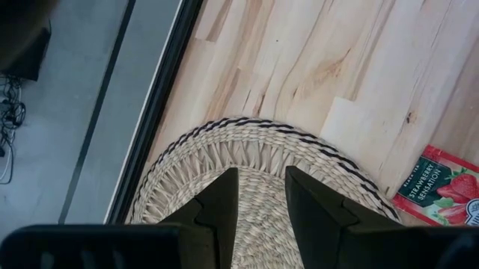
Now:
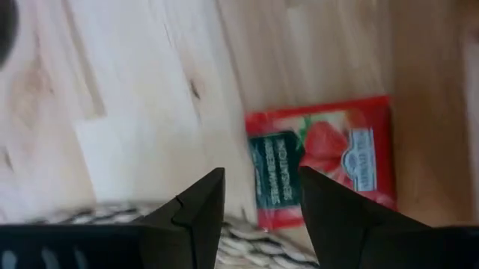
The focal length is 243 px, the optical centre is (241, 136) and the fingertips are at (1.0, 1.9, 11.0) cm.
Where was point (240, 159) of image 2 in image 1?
[408, 163]
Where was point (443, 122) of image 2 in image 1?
out of view
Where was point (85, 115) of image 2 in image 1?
[344, 95]
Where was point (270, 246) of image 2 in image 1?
[390, 213]
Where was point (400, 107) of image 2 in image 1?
out of view
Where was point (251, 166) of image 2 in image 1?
[411, 170]
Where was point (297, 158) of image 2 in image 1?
[442, 183]
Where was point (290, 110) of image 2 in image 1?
[455, 159]
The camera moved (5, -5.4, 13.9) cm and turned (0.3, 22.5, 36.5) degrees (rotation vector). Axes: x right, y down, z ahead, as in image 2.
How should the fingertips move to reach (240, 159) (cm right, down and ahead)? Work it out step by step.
Same point in image 1: (408, 163)
Lens distortion: small
Corrected for the turn = (408, 163) rotated by (-0.3, -22.5, -36.5) degrees = (285, 98)
Parallax in y = 98 - 159 = -61 px
Pixels from centre = 98 - 136 = -38 px
Depth = (focal length · move down - pixels from centre · move ahead) / parallax = (243 · (-5.4) - (-38) · 13.9) / (-61) = (-1312.2 - (-528.2)) / (-61) = -784 / (-61) = 12.9 cm
Right of the camera = (x - centre x) · depth / focal length = (240 - 241) · 12.9 / 243 = -0.1 cm
Down from the camera = (y - centre y) · depth / focal length = (159 - 136) · 12.9 / 243 = 1.2 cm
Offset = (right, down, depth) - fingertips = (-0.1, 1.2, 12.9) - (1.0, 1.9, 11.0) = (-1.1, -0.7, 1.9) cm
Between the fingers? no
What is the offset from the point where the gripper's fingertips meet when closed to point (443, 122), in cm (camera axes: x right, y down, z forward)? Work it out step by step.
Same point in image 1: out of view, so can't triangulate
Depth ≈ 12.3 cm
Right of the camera ≈ 10.4 cm
Down from the camera ≈ -0.7 cm
Offset = (right, down, depth) - fingertips = (10.4, -0.7, 12.3) - (1.0, 1.9, 11.0) = (9.4, -2.6, 1.3) cm
Between the fingers? no
